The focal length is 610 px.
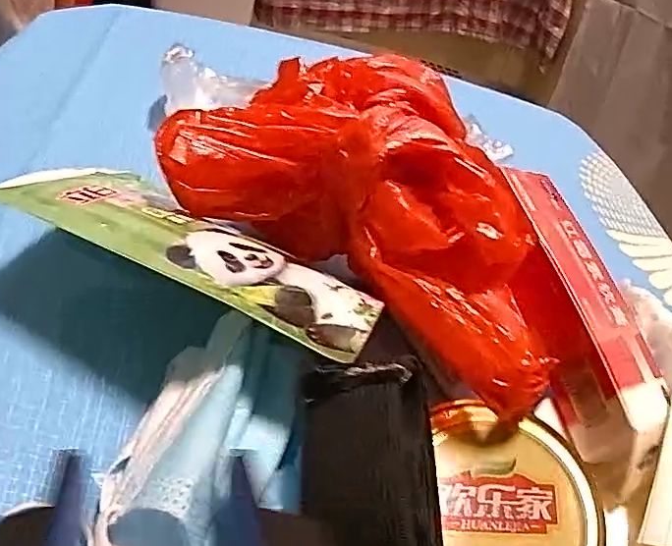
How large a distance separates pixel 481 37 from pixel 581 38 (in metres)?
0.211

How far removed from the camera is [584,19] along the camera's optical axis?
1.030 meters

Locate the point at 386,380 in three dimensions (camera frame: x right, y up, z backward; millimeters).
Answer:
(13, -26, -149)

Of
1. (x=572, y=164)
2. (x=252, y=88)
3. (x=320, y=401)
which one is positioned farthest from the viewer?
(x=572, y=164)

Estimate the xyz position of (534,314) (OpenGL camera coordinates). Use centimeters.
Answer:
(7.0, -1.3, -20.3)

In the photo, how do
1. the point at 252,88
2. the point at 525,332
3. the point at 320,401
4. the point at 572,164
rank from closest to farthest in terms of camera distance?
1. the point at 320,401
2. the point at 525,332
3. the point at 252,88
4. the point at 572,164

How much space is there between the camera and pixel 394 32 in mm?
1209

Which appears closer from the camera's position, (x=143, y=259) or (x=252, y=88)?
(x=143, y=259)

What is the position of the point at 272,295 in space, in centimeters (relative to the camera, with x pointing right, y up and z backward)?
(-1.7, -0.6, -15.8)

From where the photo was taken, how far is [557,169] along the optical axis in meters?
0.410

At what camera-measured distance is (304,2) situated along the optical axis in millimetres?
1092

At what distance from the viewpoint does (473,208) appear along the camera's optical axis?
179 mm

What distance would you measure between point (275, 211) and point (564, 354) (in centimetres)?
10.8

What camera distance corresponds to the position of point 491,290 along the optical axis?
0.597 ft

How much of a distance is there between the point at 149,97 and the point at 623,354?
0.857 feet

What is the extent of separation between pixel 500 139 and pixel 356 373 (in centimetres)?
30.2

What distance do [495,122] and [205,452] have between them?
37.7 centimetres

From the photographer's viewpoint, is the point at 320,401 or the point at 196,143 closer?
the point at 320,401

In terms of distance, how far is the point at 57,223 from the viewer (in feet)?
0.502

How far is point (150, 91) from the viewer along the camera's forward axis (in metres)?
0.316

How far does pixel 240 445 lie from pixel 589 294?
0.131 meters

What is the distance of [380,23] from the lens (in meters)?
1.138

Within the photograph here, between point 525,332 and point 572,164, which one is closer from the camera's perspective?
point 525,332
